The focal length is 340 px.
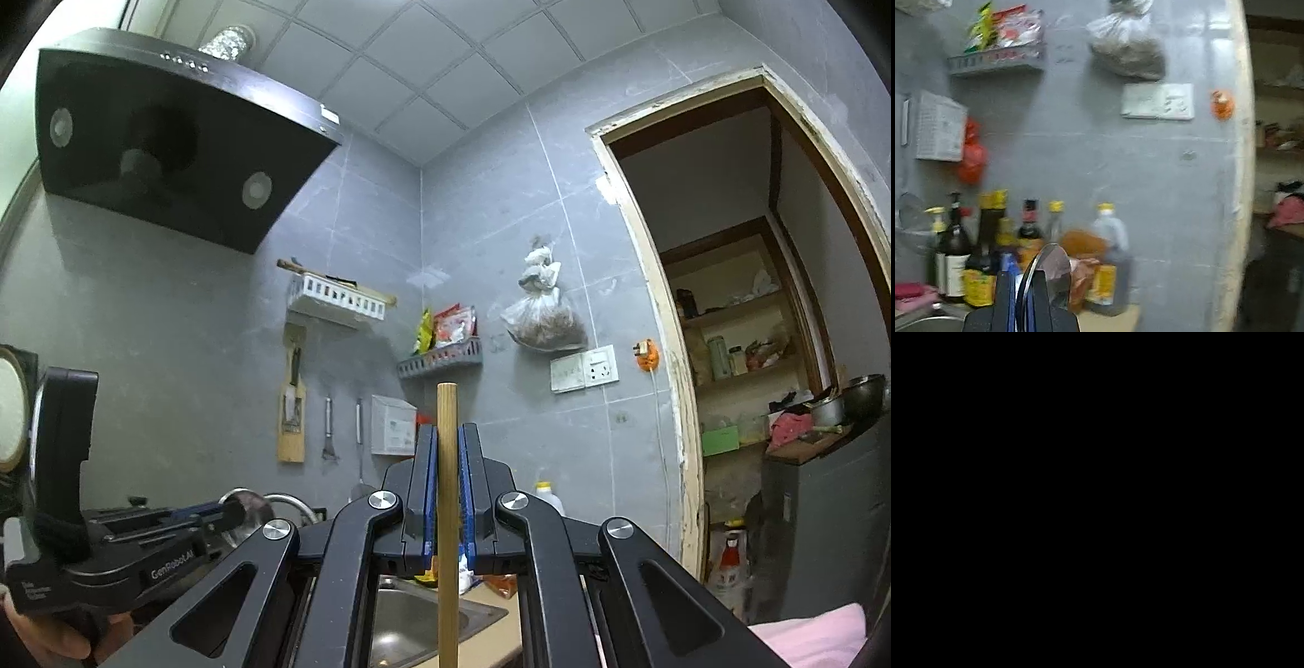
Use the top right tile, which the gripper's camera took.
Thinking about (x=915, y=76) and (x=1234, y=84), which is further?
(x=1234, y=84)

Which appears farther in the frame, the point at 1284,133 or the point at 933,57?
the point at 1284,133

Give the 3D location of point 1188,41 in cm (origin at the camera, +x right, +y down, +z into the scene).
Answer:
(23.8, -31.2, 81.1)

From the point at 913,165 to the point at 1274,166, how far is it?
1.99 meters

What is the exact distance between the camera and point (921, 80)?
2.465 ft

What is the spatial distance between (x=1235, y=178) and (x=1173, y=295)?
1.048 ft

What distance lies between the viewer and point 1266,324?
4.385 feet

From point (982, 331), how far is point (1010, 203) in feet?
2.80

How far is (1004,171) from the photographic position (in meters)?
0.91

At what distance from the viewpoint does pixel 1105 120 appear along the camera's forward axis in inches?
33.55

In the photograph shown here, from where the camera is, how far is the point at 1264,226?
6.135 feet

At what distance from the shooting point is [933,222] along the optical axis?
778 millimetres

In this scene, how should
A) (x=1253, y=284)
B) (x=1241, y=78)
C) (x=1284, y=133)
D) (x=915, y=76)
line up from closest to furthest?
(x=915, y=76) < (x=1241, y=78) < (x=1253, y=284) < (x=1284, y=133)

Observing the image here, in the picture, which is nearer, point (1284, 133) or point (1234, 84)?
point (1234, 84)

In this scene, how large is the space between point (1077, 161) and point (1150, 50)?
1.083 ft

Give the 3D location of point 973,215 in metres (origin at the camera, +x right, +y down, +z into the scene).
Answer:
(-0.355, 0.141, 0.917)

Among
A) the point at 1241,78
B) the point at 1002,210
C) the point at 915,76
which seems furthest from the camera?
the point at 1002,210

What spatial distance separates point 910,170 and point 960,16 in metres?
0.49

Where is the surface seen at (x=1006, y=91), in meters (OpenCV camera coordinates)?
(-0.254, -0.214, 0.920)

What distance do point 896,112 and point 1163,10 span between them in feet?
2.33

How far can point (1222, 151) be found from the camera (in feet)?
2.60

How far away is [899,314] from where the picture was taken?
22.41 inches

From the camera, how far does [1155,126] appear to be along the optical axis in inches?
32.46
